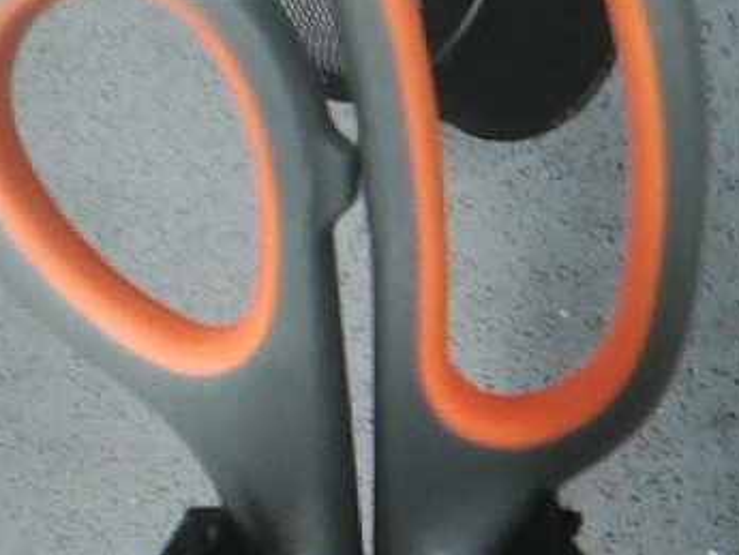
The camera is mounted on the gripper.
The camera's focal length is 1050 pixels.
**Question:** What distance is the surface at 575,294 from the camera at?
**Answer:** Around 36.1 cm

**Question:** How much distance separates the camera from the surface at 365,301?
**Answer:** Around 40.9 cm

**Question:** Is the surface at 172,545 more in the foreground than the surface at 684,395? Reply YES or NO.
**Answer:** YES

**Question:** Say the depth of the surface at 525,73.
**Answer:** Around 32.9 cm

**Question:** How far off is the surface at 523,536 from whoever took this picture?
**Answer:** Around 10.7 cm

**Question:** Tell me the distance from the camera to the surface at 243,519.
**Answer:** Around 11.2 cm

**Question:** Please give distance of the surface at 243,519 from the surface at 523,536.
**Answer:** Around 3.0 cm

